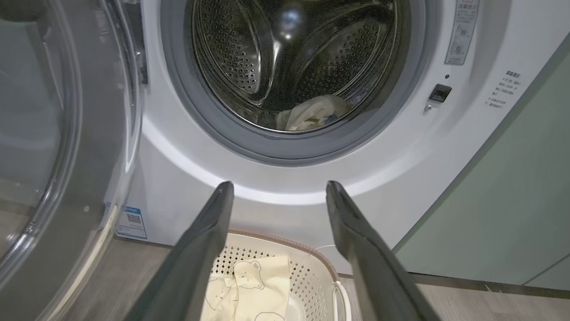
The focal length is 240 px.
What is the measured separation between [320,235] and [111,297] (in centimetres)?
44.5

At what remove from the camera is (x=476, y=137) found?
1.104 feet

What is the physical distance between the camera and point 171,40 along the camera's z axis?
11.30 inches

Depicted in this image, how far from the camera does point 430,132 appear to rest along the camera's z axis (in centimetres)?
34.9

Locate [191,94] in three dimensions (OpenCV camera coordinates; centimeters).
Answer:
(-13.3, -9.3, 33.4)

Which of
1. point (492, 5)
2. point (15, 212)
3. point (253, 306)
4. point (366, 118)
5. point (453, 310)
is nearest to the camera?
point (15, 212)

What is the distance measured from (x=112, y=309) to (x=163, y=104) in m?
0.424

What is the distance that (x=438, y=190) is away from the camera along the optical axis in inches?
15.90

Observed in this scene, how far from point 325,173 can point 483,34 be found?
27.7 cm

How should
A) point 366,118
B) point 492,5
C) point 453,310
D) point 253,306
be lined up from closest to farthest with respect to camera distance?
1. point 492,5
2. point 366,118
3. point 253,306
4. point 453,310

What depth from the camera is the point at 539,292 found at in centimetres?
71.7

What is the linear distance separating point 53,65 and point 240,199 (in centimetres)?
31.7

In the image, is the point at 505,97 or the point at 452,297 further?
the point at 452,297

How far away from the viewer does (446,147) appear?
0.349 metres

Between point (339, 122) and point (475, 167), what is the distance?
0.220 meters

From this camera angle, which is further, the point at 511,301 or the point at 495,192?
the point at 511,301

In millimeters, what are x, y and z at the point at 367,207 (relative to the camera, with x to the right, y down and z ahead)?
(148, 85, 436)

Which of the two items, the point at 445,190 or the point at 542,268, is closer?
the point at 445,190

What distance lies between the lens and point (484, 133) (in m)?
0.333

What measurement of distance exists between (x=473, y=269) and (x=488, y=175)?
320 mm

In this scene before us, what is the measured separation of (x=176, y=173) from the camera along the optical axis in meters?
0.406

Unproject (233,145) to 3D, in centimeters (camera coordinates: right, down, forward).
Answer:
(-8.5, -2.3, 38.9)

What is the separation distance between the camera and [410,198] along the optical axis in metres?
0.418
